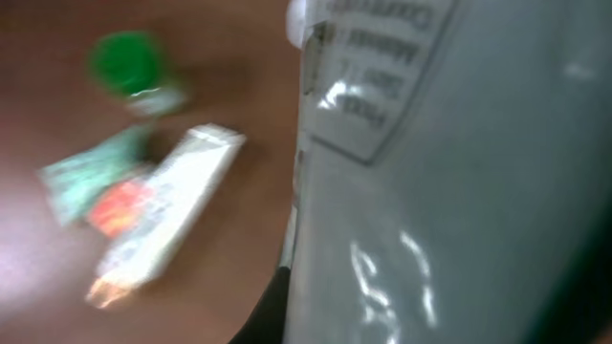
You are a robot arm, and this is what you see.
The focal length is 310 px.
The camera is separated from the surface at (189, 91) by 41.2 centimeters.
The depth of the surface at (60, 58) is 43.4 centimeters.
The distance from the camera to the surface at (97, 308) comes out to 34.9 centimeters.
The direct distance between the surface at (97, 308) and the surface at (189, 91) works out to 28.2 centimeters.
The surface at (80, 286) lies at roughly 35.6 centimeters from the camera.
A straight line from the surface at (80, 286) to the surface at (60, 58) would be 31.4 centimeters long.
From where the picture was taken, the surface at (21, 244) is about 37.1 centimeters away.
